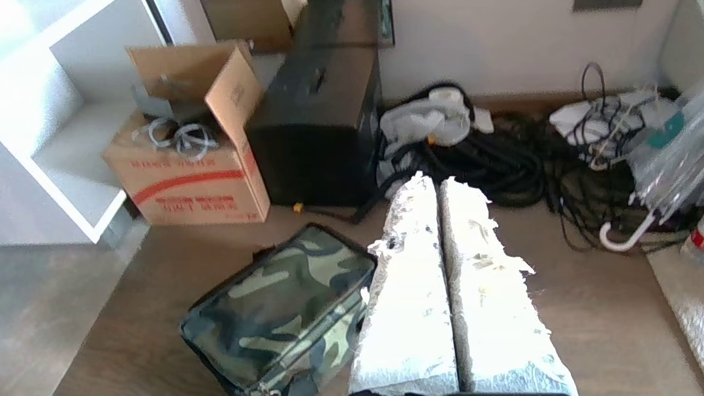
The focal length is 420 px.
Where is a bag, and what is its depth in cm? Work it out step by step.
Location: (269, 328)
Opposite edges: (224, 387), (351, 241)
Size in pixels = sqrt((351 - 224)^2 + (387 - 241)^2) = 194 px
Real size ≈ 29.7 cm
Depth = focal length * real size / size in pixels = 420 * 29.7 / 194 = 64.3 cm
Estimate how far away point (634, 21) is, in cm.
108.0
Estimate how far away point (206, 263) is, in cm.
95.1
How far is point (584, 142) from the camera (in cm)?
104.9
